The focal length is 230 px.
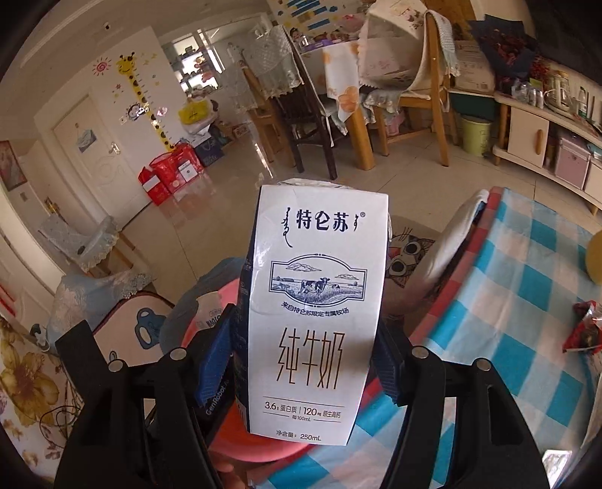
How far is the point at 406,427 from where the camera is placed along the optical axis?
4.3cm

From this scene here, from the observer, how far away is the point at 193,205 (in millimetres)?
1933

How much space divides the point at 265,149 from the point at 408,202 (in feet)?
4.502

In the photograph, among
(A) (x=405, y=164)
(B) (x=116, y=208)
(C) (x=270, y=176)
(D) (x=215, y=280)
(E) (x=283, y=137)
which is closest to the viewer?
(D) (x=215, y=280)

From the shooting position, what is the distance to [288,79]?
84.9 cm

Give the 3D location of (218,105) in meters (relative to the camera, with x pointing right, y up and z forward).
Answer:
(-1.168, 2.005, 2.637)

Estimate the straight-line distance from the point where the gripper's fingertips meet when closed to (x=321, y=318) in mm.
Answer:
38

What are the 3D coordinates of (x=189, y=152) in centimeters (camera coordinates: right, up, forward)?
(-135.8, 116.5, 238.9)

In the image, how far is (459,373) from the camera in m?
0.063

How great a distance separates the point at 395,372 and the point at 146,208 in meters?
3.327

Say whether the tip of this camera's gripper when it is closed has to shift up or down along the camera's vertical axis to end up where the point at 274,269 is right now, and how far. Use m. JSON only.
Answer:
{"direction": "up", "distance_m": 0.028}

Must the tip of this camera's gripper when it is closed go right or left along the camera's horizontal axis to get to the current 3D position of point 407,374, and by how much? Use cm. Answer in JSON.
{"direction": "right", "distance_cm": 3.5}

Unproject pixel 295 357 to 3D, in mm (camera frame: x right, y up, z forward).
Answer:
(-3, -47, 92)

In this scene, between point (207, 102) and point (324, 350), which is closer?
point (324, 350)

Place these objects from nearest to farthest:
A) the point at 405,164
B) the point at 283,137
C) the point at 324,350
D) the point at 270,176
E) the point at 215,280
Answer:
1. the point at 324,350
2. the point at 215,280
3. the point at 405,164
4. the point at 283,137
5. the point at 270,176

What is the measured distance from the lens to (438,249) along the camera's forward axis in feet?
0.879

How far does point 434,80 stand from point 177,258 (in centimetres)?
186.7

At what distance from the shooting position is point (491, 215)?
0.279m

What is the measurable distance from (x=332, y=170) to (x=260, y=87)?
2.276 ft

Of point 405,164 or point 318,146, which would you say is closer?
point 405,164

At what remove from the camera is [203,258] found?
131.0cm

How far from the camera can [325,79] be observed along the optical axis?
2.928 feet

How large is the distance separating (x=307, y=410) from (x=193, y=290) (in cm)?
33.9

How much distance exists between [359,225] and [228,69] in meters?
1.740

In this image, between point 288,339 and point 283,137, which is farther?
point 283,137

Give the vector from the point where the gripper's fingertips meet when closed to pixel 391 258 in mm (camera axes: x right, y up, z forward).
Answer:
(213, 14, 404)

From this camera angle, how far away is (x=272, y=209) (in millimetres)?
96
